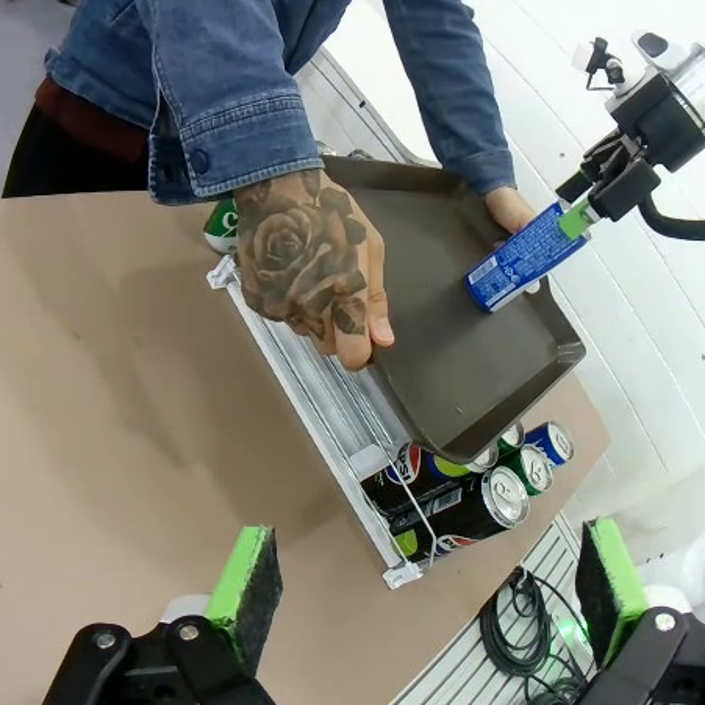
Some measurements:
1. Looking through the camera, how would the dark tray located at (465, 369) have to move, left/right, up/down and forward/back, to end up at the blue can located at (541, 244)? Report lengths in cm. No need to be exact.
8 cm right, then 12 cm up, then 1 cm forward
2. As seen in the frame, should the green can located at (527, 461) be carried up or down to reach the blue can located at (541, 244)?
up
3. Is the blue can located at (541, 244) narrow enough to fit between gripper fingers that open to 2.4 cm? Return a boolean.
false
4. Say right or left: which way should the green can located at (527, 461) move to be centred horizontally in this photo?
left
